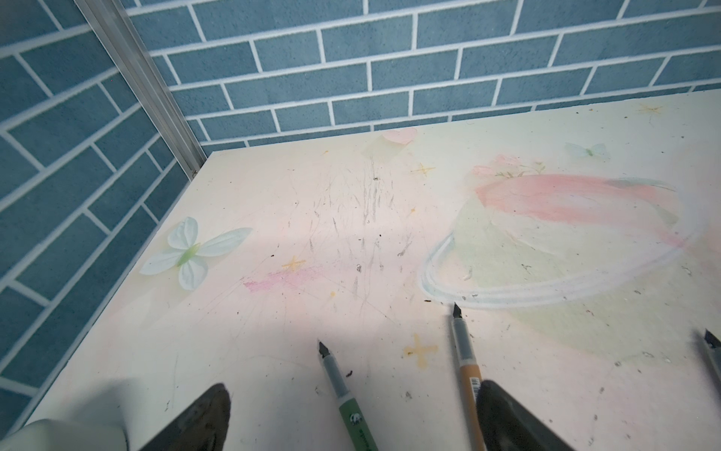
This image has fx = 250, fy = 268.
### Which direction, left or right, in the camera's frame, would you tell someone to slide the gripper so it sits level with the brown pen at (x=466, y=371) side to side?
Right.

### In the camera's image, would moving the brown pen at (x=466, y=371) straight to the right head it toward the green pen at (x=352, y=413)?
No.

